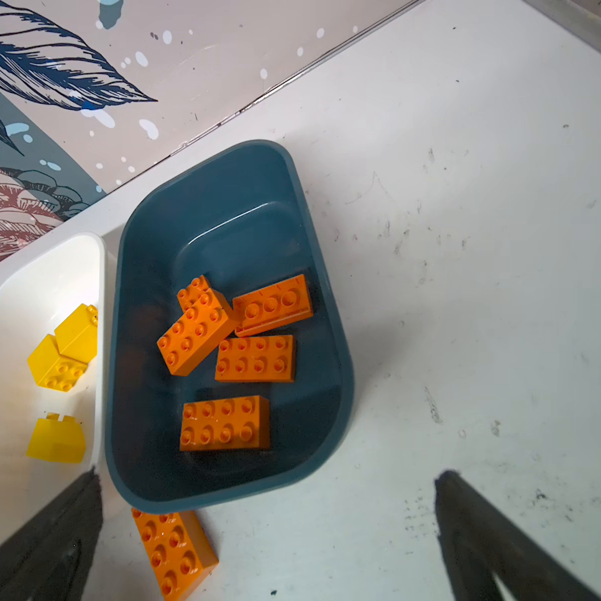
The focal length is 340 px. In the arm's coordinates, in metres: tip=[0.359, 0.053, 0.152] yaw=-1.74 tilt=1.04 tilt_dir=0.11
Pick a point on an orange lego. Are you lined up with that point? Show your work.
Orange lego: at (174, 546)
Spot straight below the gripper: (363, 498)
Error right in the image: about -0.119 m
Error up in the image: about -0.027 m
Image right, in the arm's axes = (cos(yaw), sin(yaw)) = (cos(-1.74), sin(-1.74)) = (-0.168, -0.986)
Image up, in the arm's axes = (-sin(yaw), cos(yaw)) = (0.986, -0.168)
Move = error right * image right + error up * image up = -0.119 * (-0.168, -0.986) + (-0.027) * (0.986, -0.168) = (-0.007, 0.122) m
Goal = tip + move = (0.359, 0.053) + (-0.007, 0.122) = (0.352, 0.175) m
Distance to move = sqrt((-0.007)^2 + 0.122^2) = 0.122 m
Lined up (within 0.02 m)? 0.122 >= 0.02, so no
